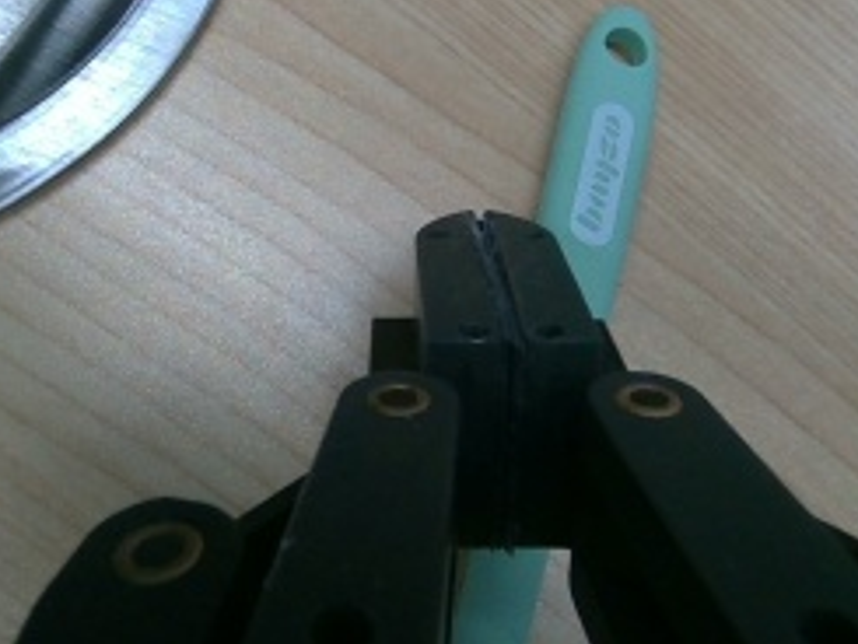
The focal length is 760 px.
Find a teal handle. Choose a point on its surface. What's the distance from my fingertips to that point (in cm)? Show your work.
Where the fingertips would meet: at (475, 271), depth ≈ 11.2 cm
Teal handle: at (604, 131), depth ≈ 11.9 cm
Forward = object depth − fingertip depth = 11.9 − 11.2 = 0.7 cm
Right of the fingertips ≈ 2.1 cm
Down from the fingertips ≈ -2.1 cm
Straight-line distance = √(forward² + right² + down²) = √(0.7² + 2.1² + (-2.1)²) = 3.1 cm
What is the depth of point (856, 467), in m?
0.120
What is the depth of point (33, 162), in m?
0.106
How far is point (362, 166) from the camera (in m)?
0.118
